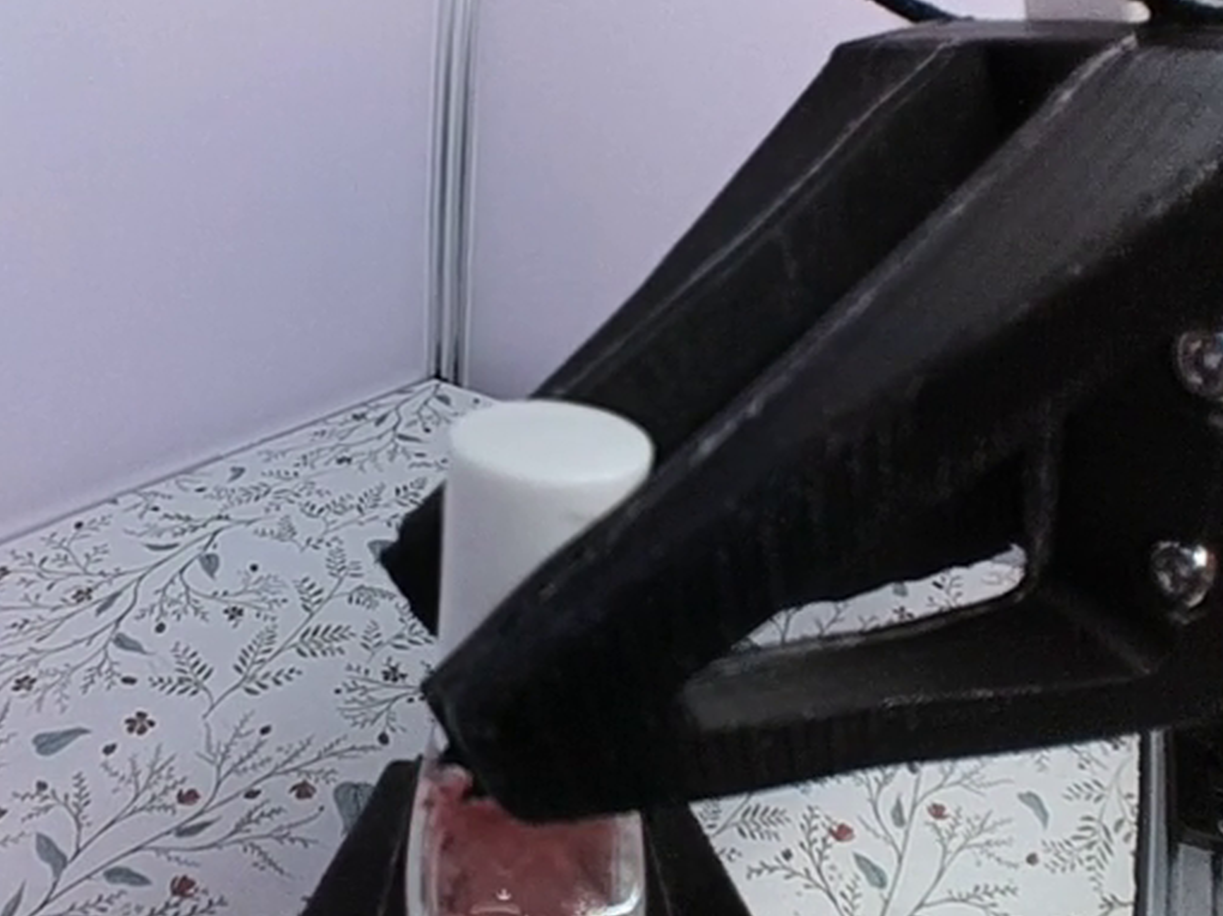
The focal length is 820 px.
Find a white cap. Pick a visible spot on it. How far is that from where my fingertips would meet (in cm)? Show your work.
Where the fingertips would meet: at (524, 795), depth ≈ 9.4 cm
White cap: at (538, 466), depth ≈ 5.9 cm
Forward = object depth - fingertip depth = 5.9 - 9.4 = -3.5 cm
Right of the fingertips ≈ 0.1 cm
Down from the fingertips ≈ -4.6 cm
Distance = sqrt(forward^2 + right^2 + down^2) = sqrt((-3.5)^2 + 0.1^2 + (-4.6)^2) = 5.8 cm
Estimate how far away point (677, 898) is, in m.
0.061
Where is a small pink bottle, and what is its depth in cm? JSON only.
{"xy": [507, 895], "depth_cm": 6.4}
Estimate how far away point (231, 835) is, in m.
0.313
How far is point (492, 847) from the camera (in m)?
0.068
